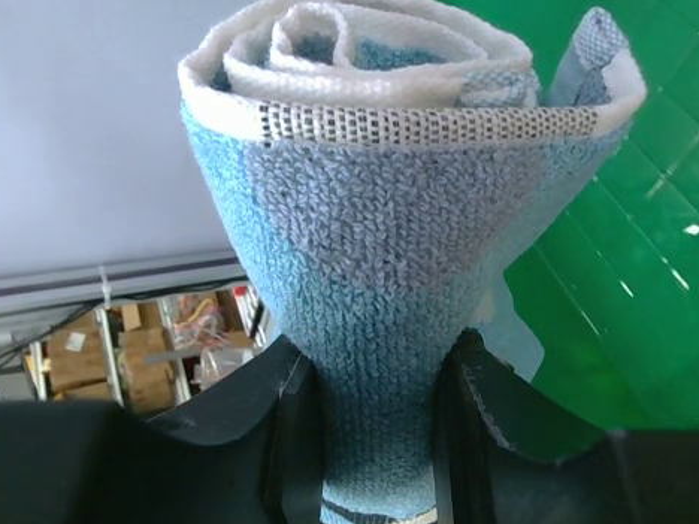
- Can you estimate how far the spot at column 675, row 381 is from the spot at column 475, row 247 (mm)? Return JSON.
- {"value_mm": 209}
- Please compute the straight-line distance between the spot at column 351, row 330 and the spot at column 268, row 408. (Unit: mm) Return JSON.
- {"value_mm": 23}
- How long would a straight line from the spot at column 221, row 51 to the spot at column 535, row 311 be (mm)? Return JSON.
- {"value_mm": 250}
